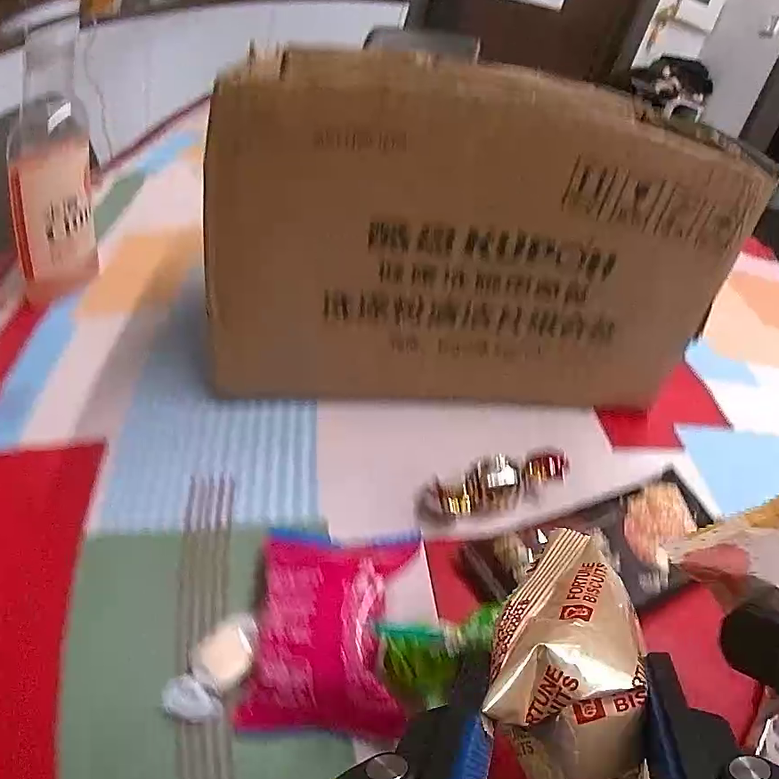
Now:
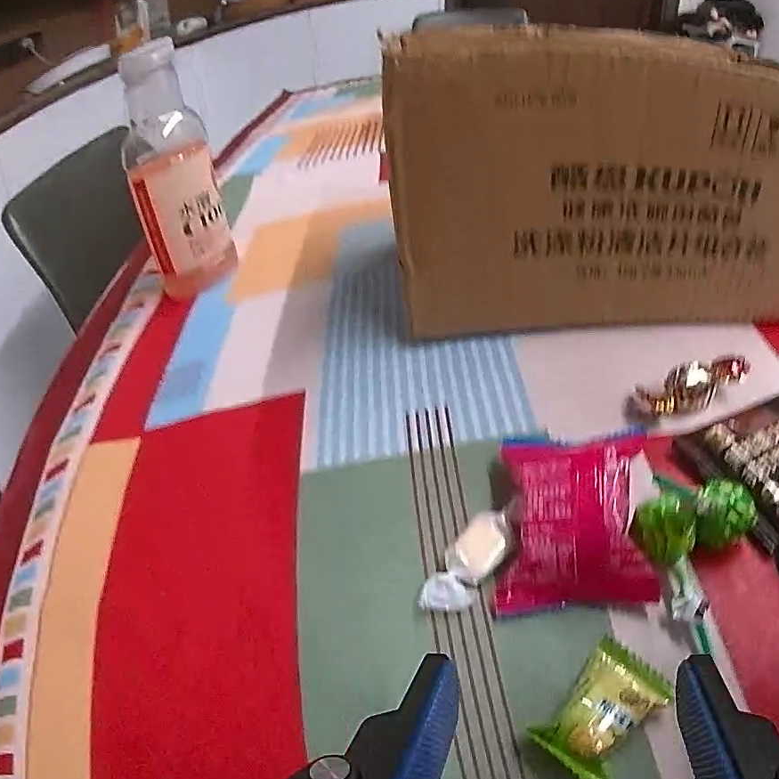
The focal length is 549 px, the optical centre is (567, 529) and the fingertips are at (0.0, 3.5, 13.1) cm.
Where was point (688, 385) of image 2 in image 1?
[489, 484]
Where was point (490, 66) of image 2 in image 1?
[316, 99]
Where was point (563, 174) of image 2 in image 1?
[383, 231]
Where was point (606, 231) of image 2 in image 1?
[427, 299]
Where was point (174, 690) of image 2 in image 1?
out of view
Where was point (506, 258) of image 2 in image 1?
[315, 318]
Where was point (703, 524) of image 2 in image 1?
[465, 658]
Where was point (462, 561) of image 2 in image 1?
[206, 668]
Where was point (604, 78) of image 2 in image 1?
[443, 123]
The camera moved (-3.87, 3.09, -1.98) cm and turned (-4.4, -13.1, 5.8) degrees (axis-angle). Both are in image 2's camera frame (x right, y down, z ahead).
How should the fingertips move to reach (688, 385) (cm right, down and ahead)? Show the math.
Same point in image 1: (489, 484)
Lens distortion: too large to triangulate
Estimated depth: about 23.8 cm
Right of the camera: about 5.5 cm
Down from the camera: about -6.5 cm
Offset = (right, down, depth) - fingertips = (5.5, -6.5, 23.8) - (0.0, 3.5, 13.1) = (5.5, -10.0, 10.7) cm
Is that point where the fingertips would close? no
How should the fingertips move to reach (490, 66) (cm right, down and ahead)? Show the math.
Same point in image 1: (316, 99)
Lens distortion: too large to triangulate
Estimated depth: about 15.0 cm
Right of the camera: about -2.9 cm
Down from the camera: about -17.4 cm
Offset = (right, down, depth) - fingertips = (-2.9, -17.4, 15.0) - (0.0, 3.5, 13.1) = (-2.9, -20.9, 1.9) cm
Is that point where the fingertips would close? no
